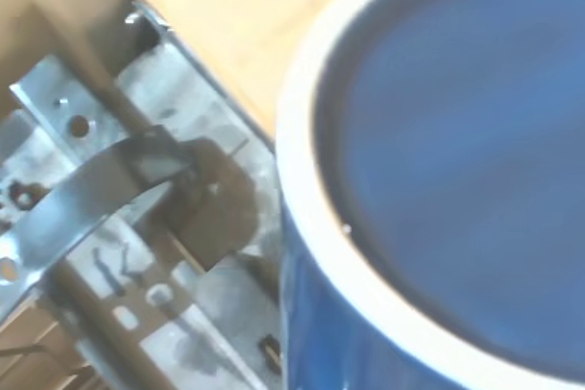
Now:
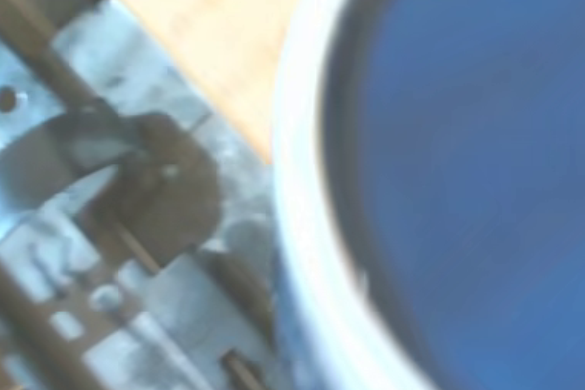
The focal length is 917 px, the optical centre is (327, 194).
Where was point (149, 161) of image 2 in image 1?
[197, 180]
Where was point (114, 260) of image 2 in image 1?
[167, 262]
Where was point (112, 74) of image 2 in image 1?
[166, 107]
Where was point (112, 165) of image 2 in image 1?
[167, 181]
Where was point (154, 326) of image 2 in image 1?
[201, 317]
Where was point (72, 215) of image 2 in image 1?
[133, 224]
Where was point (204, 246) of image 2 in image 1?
[243, 251]
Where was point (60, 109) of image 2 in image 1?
[125, 134]
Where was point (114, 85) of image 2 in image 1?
[167, 115]
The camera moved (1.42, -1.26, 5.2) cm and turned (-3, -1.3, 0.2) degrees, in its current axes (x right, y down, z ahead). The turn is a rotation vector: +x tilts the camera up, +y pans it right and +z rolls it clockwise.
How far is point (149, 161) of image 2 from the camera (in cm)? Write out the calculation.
Same point in image 1: (197, 180)
Lens distortion: small
With the camera's turn undone = (197, 180) rotated by (3, 1.3, -0.2) degrees = (218, 132)
Parallax in x = 218 - 149 = 69 px
Pixels from centre = 218 - 327 = -109 px
Depth = (focal length * move right - pixels from centre * move ahead) / parallax = (917 * 1.42 - (-109) * 5.2) / 69 = (1302.14 - (-566.8)) / 69 = 1868.94 / 69 = 27.1 cm
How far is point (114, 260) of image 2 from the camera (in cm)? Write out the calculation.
Same point in image 1: (167, 262)
Lens distortion: small
With the camera's turn undone = (167, 262) rotated by (3, 1.3, -0.2) degrees = (189, 214)
Parallax in x = 189 - 114 = 75 px
Pixels from centre = 189 - 327 = -138 px
Depth = (focal length * move right - pixels from centre * move ahead) / parallax = (917 * 1.42 - (-138) * 5.2) / 75 = (1302.14 - (-717.6)) / 75 = 2019.74 / 75 = 26.9 cm
